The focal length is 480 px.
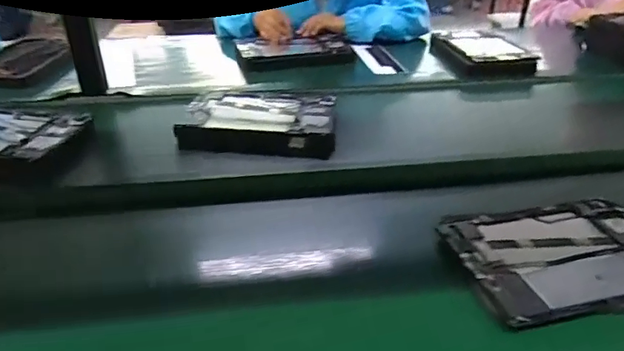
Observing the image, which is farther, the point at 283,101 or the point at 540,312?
the point at 283,101

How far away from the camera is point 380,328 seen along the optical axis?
1.658 feet

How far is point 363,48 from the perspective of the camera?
1.037 metres

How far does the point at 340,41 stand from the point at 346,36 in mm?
30

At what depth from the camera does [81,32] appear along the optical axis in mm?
764

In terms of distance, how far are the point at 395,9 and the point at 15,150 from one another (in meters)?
0.785

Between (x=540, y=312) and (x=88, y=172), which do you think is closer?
(x=540, y=312)

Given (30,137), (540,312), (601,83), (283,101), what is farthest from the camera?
(601,83)

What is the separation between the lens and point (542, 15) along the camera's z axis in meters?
1.300

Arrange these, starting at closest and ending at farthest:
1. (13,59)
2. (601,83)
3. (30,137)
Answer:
(30,137), (13,59), (601,83)

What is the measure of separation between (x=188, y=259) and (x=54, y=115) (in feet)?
1.195

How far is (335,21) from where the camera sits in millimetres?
1041

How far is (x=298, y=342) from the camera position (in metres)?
0.499

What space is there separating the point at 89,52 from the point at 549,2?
115.3 cm

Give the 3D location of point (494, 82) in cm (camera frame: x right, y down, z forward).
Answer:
(38.1, -19.4, 99.4)

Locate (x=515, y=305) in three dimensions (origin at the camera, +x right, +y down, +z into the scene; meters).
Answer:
(0.188, 0.120, 0.439)

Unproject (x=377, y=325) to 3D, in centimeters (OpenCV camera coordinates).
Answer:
(7.0, 16.0, 50.7)

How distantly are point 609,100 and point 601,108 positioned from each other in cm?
2.7

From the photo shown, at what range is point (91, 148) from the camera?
2.640 feet

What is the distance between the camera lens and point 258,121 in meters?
0.722

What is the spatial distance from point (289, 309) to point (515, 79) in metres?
0.713

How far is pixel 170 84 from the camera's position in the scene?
36.49 inches

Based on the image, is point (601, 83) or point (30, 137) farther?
point (601, 83)
